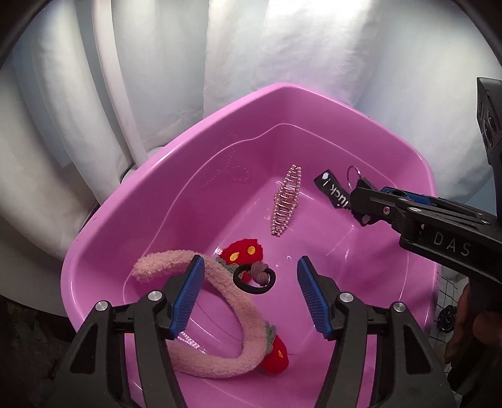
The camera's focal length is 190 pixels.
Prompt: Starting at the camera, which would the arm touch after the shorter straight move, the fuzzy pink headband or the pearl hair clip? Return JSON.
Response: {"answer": "the fuzzy pink headband"}

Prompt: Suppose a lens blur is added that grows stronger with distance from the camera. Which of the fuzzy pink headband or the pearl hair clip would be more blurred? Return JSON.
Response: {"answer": "the pearl hair clip"}

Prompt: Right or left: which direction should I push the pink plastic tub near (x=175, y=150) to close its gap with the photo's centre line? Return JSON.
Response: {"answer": "right"}

